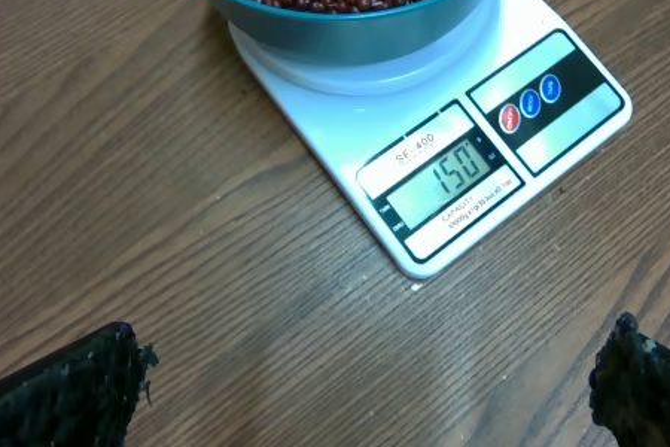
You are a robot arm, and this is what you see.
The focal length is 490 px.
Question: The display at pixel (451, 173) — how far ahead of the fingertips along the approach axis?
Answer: 14.5 cm

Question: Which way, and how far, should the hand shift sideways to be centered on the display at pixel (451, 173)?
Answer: Right 3.7 cm

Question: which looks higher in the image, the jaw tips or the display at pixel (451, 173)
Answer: The display at pixel (451, 173)

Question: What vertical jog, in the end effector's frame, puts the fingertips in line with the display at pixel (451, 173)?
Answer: Down 3.0 cm

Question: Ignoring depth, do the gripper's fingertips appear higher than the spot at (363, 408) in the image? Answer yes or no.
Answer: Yes

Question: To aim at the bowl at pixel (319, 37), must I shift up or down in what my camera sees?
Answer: Up

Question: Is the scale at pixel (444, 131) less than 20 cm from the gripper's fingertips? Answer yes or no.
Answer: Yes

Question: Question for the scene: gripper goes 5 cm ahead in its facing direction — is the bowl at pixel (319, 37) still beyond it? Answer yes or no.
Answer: Yes

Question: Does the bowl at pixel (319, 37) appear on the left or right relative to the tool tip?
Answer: Left

